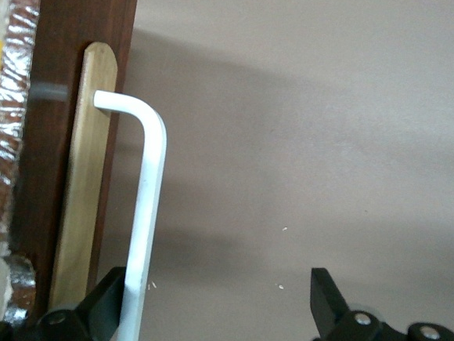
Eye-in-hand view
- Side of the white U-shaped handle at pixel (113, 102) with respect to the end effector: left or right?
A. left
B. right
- A
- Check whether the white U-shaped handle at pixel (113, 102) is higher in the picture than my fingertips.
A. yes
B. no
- A
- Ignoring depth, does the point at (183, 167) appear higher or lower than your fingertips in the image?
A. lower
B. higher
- B
